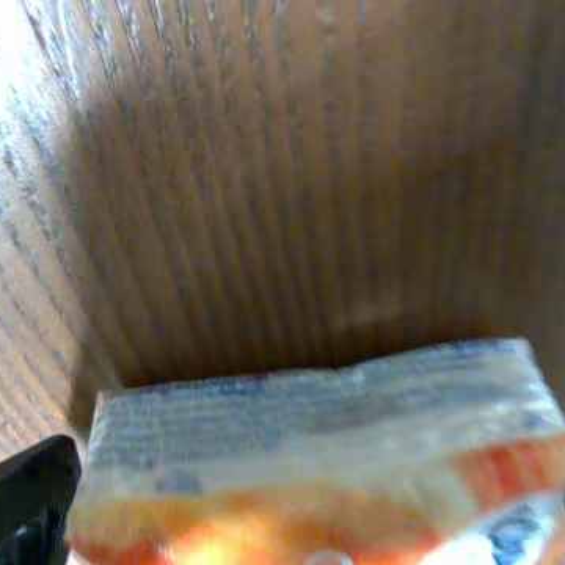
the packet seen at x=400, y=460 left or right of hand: Right
